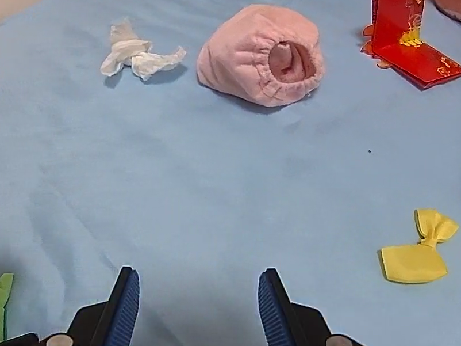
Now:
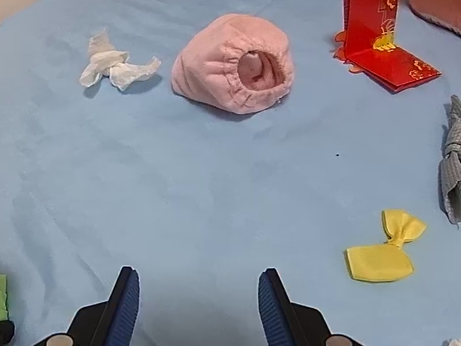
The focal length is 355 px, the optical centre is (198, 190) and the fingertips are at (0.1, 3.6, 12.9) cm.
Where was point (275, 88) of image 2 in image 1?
[305, 80]
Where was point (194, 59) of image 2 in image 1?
[223, 49]
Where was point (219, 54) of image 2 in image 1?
[250, 44]
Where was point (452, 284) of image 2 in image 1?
out of view
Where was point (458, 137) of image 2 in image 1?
out of view
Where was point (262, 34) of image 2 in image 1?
[293, 25]
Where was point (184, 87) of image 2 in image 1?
[211, 78]
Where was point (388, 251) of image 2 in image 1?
[421, 252]
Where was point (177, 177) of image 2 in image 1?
[206, 170]
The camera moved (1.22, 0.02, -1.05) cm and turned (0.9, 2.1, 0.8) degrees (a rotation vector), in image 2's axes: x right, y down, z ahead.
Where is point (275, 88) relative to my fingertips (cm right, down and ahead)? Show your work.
Match in image 1: (305, 80)
Lens distortion: too large to triangulate
Depth ~ 29.6 cm
Right of the camera ~ 6.7 cm
Down from the camera ~ -8.9 cm
Offset = (right, down, depth) - fingertips = (6.7, -8.9, 29.6) - (0.1, 3.6, 12.9) = (6.6, -12.5, 16.7) cm
Would closing now pinch that exact spot? no
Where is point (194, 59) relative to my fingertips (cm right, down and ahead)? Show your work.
Match in image 1: (223, 49)
Lens distortion: too large to triangulate
Depth ~ 29.1 cm
Right of the camera ~ -0.3 cm
Down from the camera ~ -11.2 cm
Offset = (right, down, depth) - fingertips = (-0.3, -11.2, 29.1) - (0.1, 3.6, 12.9) = (-0.4, -14.8, 16.2) cm
Would closing now pinch that exact spot? no
